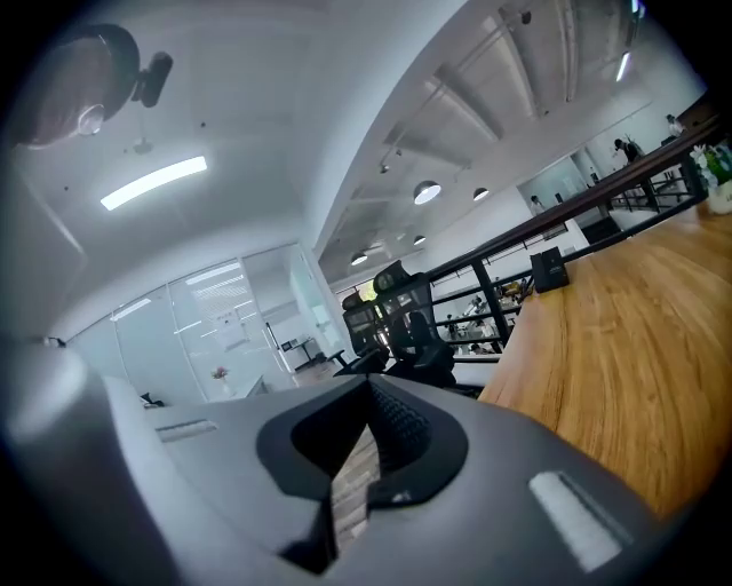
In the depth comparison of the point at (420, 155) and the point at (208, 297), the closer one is the point at (208, 297).
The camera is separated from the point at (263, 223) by 249 cm.
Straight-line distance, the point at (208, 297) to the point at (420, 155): 506 cm.
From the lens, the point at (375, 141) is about 121 cm away.
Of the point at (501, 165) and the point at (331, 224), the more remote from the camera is the point at (501, 165).
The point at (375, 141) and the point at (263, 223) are 220 cm apart.
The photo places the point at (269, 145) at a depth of 183 cm.
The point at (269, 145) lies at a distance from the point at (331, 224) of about 151 cm.
